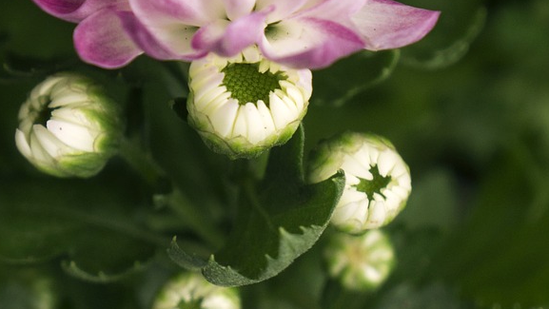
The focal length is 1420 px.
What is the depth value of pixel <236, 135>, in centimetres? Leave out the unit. 17.3
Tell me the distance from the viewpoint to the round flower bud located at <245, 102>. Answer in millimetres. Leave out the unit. 174
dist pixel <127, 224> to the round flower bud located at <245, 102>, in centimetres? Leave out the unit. 4.5
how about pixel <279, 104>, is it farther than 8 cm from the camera yes
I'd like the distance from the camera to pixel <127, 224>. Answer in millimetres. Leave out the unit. 210
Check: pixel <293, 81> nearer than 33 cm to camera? yes
